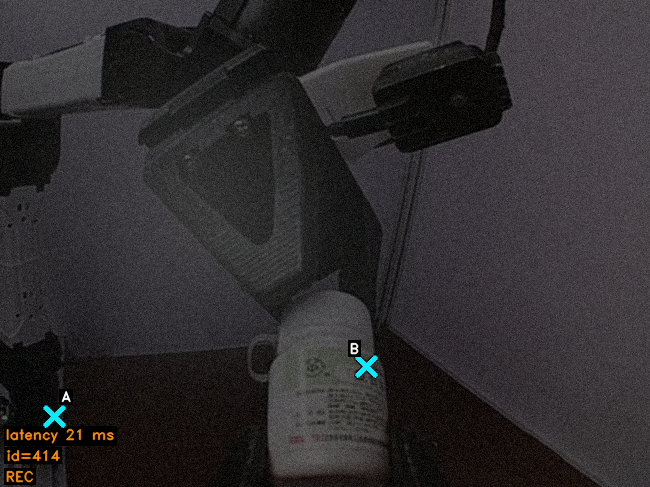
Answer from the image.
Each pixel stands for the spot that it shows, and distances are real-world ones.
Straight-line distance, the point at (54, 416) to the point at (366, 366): 0.593 meters.
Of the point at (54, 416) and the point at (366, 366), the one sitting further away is the point at (54, 416).
